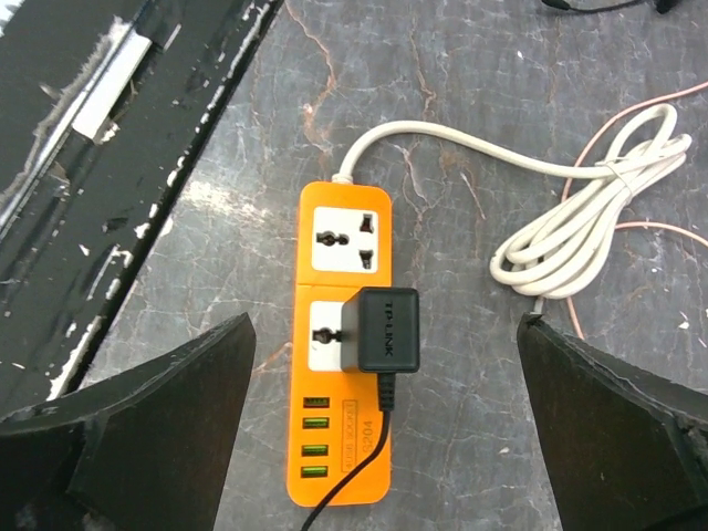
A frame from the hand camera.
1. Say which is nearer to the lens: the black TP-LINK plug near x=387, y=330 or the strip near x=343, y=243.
I'd say the black TP-LINK plug.
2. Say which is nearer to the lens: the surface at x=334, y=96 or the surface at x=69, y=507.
I'd say the surface at x=69, y=507.
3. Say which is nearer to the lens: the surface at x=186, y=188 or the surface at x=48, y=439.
I'd say the surface at x=48, y=439.
